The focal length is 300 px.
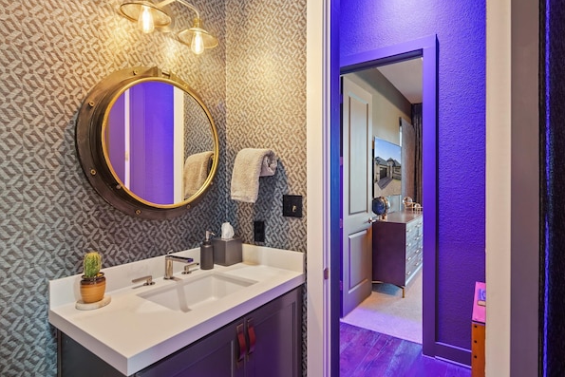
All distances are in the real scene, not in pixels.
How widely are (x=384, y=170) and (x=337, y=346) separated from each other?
2732 mm

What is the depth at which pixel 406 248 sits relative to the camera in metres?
3.28

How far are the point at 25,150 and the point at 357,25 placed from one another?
7.88ft

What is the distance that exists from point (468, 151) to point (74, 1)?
2314mm

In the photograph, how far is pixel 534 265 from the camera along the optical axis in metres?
0.34

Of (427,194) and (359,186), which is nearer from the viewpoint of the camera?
(427,194)

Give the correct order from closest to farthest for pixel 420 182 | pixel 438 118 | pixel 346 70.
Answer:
pixel 438 118
pixel 346 70
pixel 420 182

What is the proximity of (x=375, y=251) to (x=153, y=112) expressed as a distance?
2.84m

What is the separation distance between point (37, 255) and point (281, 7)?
153 centimetres

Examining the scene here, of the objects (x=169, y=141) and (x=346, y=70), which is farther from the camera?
(x=346, y=70)

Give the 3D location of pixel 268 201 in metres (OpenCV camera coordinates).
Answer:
(-0.08, 0.07, 1.59)

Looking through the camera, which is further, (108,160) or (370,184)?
(370,184)

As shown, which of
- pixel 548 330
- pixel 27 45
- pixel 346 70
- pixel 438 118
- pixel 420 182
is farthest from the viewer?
pixel 420 182

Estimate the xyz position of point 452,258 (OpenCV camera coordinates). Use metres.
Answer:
(1.20, 0.49, 2.12)

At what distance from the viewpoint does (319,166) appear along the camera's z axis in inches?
55.2

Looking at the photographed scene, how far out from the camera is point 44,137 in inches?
40.9

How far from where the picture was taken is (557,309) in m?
0.36

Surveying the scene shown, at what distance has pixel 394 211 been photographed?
4.59 meters

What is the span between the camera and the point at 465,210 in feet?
6.78

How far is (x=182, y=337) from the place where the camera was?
90 cm

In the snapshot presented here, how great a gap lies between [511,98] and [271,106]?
4.30 feet

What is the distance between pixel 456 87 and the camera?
210cm

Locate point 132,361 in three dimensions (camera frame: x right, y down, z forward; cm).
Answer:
(-39, 45, 78)
